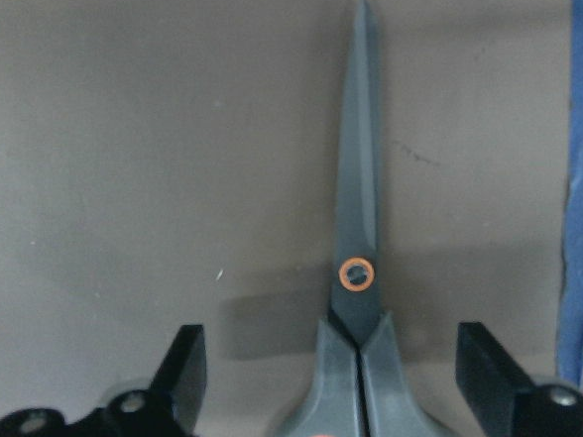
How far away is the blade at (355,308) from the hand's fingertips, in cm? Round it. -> About 3 cm from the blade at (355,308).
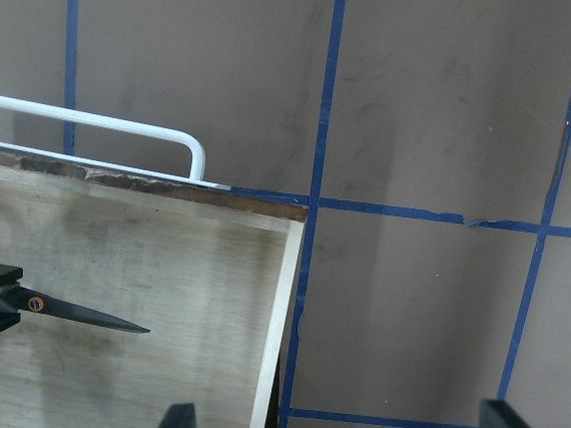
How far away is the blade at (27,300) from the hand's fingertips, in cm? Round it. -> About 26 cm from the blade at (27,300).
